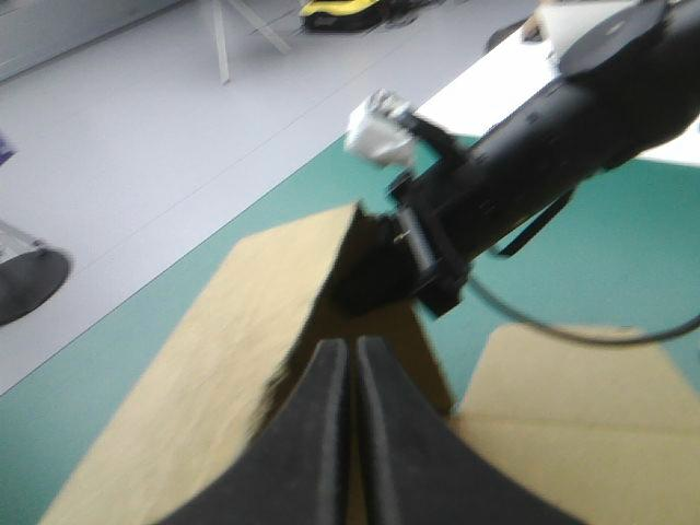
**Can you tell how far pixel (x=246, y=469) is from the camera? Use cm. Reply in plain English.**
Pixel (x=246, y=469) is at a depth of 7.2 cm.

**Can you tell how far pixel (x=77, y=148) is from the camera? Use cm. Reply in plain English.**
Pixel (x=77, y=148) is at a depth of 307.7 cm.

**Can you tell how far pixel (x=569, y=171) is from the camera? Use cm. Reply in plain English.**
Pixel (x=569, y=171) is at a depth of 28.7 cm.

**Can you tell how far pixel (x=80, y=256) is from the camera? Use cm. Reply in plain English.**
Pixel (x=80, y=256) is at a depth of 218.4 cm.

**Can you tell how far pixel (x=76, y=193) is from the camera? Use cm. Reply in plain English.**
Pixel (x=76, y=193) is at a depth of 262.5 cm.

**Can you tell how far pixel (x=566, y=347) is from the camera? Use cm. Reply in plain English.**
Pixel (x=566, y=347) is at a depth of 45.7 cm.

